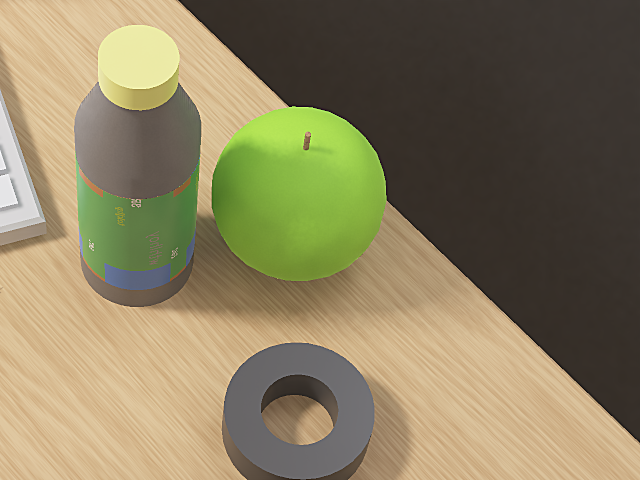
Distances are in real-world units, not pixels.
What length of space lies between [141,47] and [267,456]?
0.174 m

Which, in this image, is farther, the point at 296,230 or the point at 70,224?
the point at 70,224

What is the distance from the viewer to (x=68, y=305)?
725 mm

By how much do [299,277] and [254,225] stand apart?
34mm

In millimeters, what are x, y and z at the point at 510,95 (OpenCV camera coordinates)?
(147, -112, 1295)

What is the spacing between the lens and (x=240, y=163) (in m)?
0.700

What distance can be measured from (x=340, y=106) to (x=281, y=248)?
825mm

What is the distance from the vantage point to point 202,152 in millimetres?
774

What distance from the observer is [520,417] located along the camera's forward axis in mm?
718

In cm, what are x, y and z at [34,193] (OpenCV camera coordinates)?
(-12.6, -2.0, 73.9)

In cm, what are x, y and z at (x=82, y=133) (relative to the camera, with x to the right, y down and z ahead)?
(-9.1, -4.1, 64.6)

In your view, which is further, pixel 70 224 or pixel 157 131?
pixel 70 224

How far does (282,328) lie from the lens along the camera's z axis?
2.394ft

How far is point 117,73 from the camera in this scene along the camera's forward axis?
24.18 inches

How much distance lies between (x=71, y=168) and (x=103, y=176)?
119 millimetres

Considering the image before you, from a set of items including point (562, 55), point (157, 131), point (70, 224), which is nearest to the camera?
point (157, 131)

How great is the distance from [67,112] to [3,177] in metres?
0.057

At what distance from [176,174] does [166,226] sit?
0.114 ft

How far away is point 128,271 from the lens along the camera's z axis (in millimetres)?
702

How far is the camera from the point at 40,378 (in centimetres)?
70.6

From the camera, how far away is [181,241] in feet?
2.294

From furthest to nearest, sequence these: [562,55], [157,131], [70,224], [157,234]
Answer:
[562,55] → [70,224] → [157,234] → [157,131]

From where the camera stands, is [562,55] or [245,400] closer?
[245,400]
